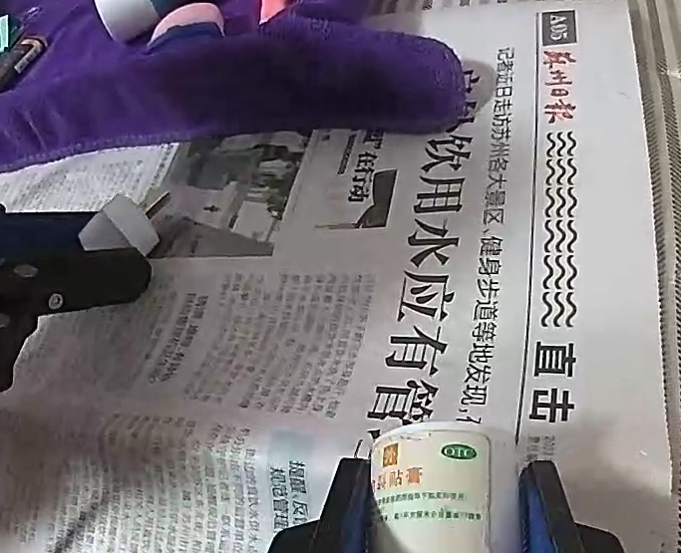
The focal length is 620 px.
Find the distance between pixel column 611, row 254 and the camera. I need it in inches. 6.2 inches
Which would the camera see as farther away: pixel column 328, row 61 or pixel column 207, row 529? pixel column 328, row 61
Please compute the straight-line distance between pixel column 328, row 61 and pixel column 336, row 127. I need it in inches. 1.1 inches
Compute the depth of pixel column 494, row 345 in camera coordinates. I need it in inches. 6.0 inches
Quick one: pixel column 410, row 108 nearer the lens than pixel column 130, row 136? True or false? true
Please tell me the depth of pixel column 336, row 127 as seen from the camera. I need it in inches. 8.5 inches
